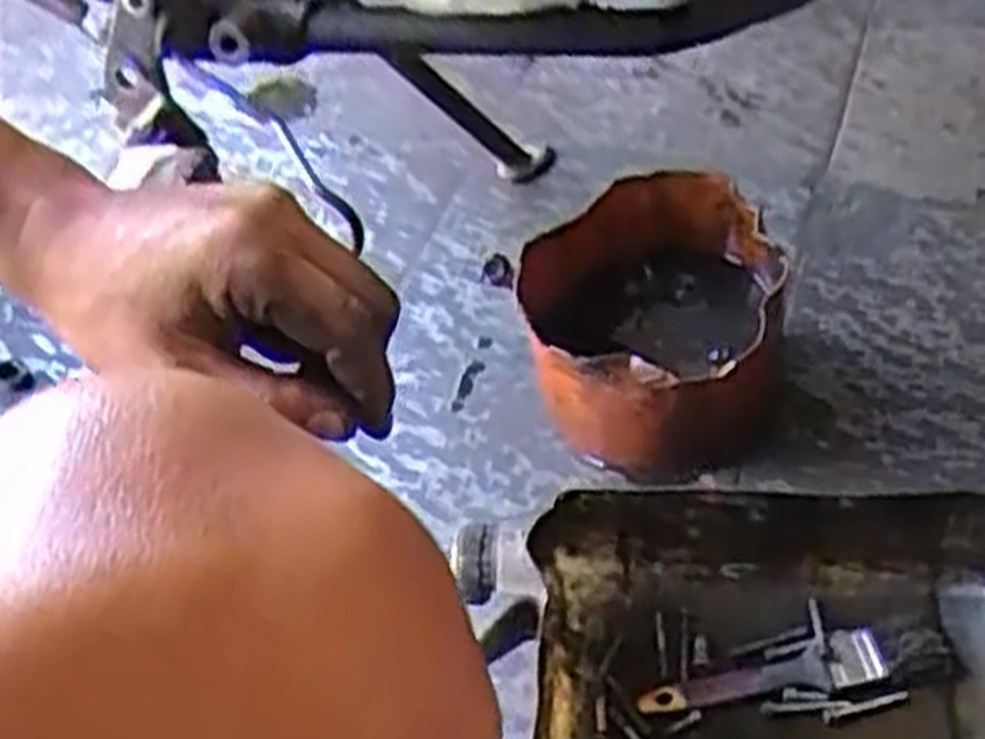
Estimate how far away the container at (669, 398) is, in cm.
87.4
